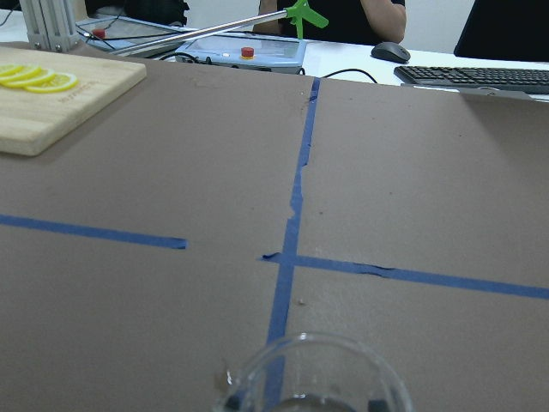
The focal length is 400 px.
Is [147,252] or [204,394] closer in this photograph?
[204,394]

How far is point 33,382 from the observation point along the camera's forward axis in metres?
0.191

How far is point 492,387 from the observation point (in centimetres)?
20.5

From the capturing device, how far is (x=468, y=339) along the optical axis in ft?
0.751

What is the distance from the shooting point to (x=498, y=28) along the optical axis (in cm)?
59.0

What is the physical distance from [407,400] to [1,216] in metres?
0.294

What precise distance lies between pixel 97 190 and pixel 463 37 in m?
0.563

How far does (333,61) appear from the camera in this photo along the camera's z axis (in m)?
1.039

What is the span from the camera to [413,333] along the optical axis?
23.0 centimetres

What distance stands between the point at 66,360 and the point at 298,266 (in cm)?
14.4

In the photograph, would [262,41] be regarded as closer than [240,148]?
No

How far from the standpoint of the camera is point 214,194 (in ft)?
1.083

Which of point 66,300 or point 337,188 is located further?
point 337,188

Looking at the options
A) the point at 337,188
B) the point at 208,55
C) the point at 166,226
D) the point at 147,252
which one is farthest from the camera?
the point at 208,55

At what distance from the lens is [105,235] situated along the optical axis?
0.280 m

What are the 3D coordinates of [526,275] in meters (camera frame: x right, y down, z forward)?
(0.175, 0.049, 0.276)

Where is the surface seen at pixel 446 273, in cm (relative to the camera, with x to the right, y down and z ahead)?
(11.7, 4.7, 27.2)

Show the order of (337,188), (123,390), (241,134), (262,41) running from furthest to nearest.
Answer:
(262,41) → (241,134) → (337,188) → (123,390)

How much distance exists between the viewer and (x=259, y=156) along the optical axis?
38.7cm

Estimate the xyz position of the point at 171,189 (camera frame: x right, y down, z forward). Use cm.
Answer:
(-8.7, -1.3, 33.2)

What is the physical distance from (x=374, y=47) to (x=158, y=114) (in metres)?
0.845

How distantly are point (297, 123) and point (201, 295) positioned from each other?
272 millimetres

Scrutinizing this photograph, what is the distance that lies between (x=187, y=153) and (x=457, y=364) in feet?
0.934
